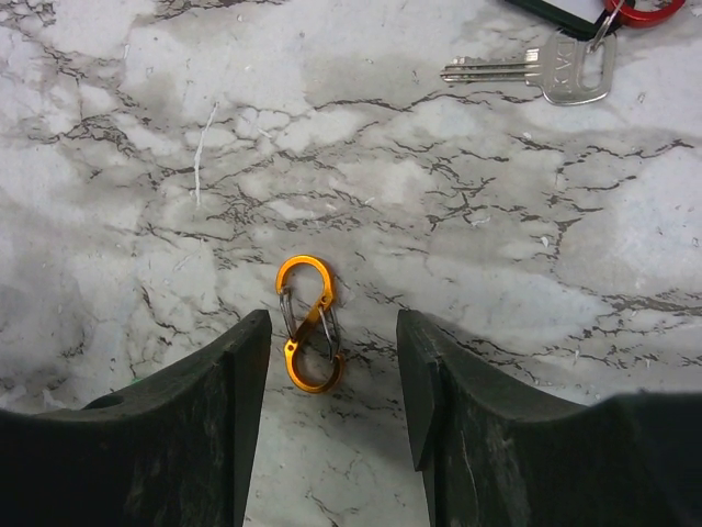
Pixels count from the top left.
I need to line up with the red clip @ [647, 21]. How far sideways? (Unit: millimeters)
Best guess: 94 mm right.

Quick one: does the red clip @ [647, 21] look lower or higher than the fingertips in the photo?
The red clip @ [647, 21] is higher in the photo.

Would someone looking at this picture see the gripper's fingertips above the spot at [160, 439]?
Yes.

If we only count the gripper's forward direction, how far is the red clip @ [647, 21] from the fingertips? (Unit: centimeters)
Close to 5.3 cm.

